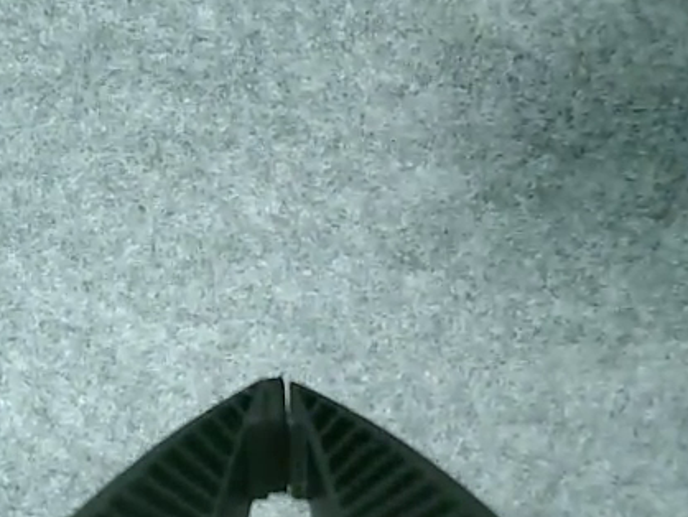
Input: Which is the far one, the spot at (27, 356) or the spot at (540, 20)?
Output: The more distant is the spot at (27, 356).
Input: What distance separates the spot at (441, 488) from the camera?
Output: Estimated at 0.10 m.
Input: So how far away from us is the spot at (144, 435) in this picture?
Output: The camera is 0.24 m from the spot at (144, 435).
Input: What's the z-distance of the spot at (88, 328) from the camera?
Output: The camera is 0.23 m from the spot at (88, 328).
